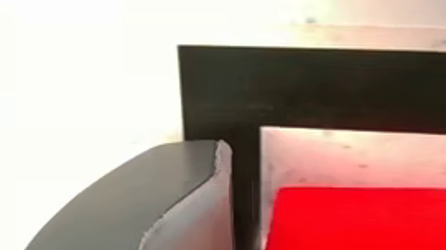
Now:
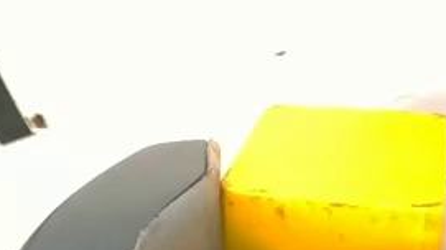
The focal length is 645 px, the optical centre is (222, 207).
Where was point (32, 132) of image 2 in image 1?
out of view
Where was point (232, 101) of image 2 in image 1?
out of view
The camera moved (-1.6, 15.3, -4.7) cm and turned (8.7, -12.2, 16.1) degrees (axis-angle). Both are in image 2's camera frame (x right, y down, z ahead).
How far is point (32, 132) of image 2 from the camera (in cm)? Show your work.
Match in image 1: out of view, so can't triangulate
Depth ≈ 28.6 cm
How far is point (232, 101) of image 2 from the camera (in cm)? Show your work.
Match in image 1: out of view, so can't triangulate
Depth ≈ 25.9 cm
